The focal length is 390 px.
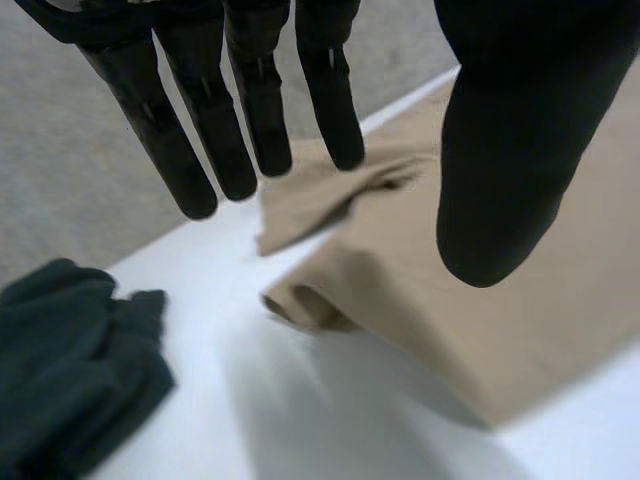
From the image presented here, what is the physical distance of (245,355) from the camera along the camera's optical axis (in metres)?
0.259

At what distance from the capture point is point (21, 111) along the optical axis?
0.531m

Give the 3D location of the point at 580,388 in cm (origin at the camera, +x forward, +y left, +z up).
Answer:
(15.9, -10.6, -5.9)

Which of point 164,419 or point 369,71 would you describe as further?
point 369,71

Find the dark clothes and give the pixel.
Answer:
[70,371]

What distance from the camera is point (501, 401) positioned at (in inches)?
6.43

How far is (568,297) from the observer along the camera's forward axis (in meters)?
0.191

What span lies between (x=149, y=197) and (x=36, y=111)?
0.183 meters

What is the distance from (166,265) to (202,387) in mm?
244

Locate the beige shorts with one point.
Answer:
[480,290]

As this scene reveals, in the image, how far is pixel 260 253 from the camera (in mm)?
375

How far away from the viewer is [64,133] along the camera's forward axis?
0.555 metres

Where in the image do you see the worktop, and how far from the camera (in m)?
[261,401], 0.221 m

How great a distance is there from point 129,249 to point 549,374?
2.009 ft

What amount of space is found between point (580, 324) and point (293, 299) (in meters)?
0.157

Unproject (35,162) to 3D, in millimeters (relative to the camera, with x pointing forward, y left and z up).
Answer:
(551, 405, 115)

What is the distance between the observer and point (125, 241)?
0.622m

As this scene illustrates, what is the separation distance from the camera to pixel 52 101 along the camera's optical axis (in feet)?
1.771

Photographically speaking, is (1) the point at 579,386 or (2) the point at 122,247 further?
(2) the point at 122,247

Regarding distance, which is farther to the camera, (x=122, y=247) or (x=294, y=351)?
(x=122, y=247)
